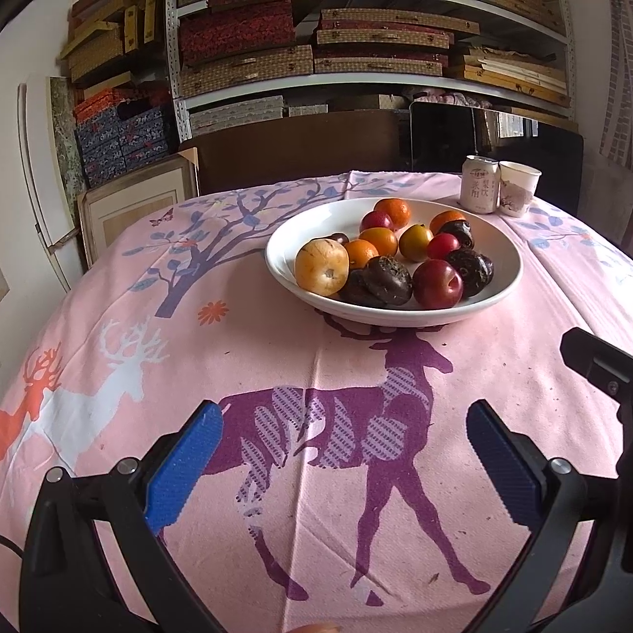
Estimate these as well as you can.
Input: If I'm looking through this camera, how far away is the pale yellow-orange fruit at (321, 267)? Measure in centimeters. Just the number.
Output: 21.1
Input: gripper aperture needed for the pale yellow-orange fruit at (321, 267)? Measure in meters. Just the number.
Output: 0.040
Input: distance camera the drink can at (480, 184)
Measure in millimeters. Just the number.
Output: 400
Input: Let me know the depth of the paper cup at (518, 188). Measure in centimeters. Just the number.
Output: 38.2
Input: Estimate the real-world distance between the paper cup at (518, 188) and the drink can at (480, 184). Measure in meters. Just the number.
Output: 0.065
